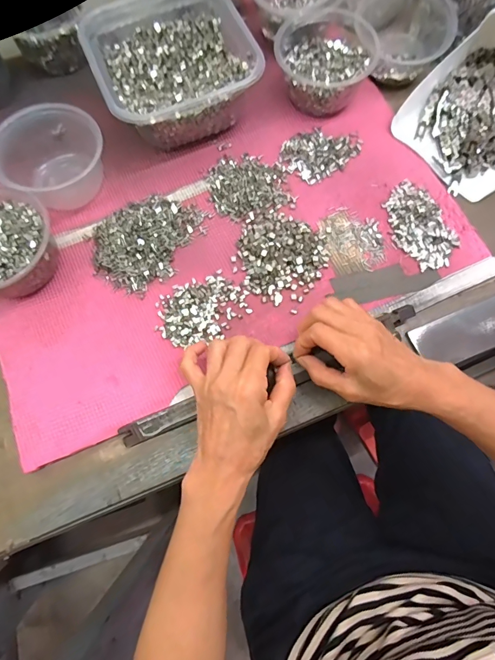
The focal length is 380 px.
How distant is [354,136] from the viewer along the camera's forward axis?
469 mm

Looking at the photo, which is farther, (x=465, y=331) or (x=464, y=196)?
(x=464, y=196)

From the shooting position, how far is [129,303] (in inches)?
16.33

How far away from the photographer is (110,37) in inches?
18.19

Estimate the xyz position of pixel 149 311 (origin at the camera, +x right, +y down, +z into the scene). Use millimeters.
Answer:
(-103, -20, 410)

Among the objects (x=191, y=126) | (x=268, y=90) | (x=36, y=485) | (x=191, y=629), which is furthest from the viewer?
(x=268, y=90)

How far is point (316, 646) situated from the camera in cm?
38.3

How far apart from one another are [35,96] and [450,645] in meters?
0.732

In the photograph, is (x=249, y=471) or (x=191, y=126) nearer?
(x=249, y=471)

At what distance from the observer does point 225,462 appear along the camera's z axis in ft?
1.010

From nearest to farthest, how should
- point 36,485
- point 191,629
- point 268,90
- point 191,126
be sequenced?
point 191,629, point 36,485, point 191,126, point 268,90

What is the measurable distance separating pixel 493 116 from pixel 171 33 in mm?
391

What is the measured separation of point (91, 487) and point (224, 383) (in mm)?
179

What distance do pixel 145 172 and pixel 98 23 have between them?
0.568ft

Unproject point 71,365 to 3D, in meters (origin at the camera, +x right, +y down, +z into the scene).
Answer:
(-0.179, 0.037, 0.396)

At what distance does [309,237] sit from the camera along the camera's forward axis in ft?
1.387

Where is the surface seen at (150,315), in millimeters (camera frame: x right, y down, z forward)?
(-102, -14, 409)

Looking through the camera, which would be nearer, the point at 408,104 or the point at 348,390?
the point at 348,390

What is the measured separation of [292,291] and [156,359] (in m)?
0.159

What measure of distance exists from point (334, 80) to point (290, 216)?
0.534 feet

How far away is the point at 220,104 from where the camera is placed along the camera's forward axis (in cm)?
43.0

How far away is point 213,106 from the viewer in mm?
429

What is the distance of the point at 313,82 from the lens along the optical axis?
442 mm
